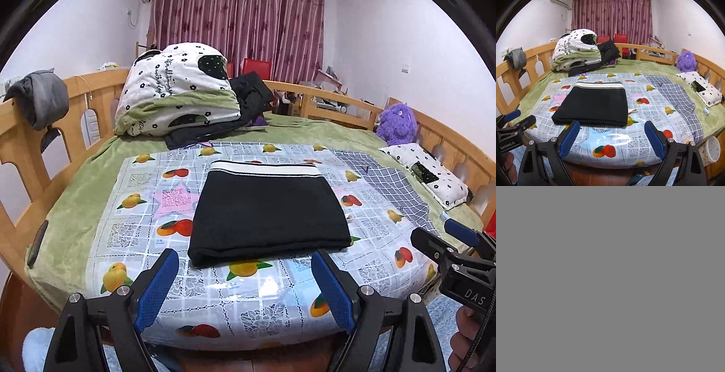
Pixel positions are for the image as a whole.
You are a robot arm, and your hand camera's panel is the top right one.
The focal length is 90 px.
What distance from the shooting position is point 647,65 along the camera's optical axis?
1035mm

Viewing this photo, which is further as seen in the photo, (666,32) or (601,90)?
(666,32)

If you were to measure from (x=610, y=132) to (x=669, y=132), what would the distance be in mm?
253

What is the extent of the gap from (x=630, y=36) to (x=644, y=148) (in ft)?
8.656

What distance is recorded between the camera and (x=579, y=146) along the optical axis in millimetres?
274

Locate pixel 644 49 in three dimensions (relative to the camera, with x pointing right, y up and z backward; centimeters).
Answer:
(46.9, 69.5, -107.9)

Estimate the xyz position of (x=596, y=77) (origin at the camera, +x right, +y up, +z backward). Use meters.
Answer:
(-0.126, 0.163, -0.709)

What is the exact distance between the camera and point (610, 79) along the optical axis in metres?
0.677

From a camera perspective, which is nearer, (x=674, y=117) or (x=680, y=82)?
(x=674, y=117)

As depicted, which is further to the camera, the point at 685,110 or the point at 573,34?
the point at 573,34

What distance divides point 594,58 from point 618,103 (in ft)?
2.056

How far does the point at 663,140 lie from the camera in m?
0.068

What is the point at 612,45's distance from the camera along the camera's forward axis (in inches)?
36.19

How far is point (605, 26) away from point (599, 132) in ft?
8.541

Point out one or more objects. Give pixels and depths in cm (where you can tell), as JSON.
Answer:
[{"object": "grey checked cloth", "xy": [680, 97], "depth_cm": 50.1}, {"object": "white bin", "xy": [712, 150]}]

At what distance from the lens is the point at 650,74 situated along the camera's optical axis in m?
0.825

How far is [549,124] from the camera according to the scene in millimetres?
327

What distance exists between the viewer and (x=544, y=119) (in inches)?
13.59
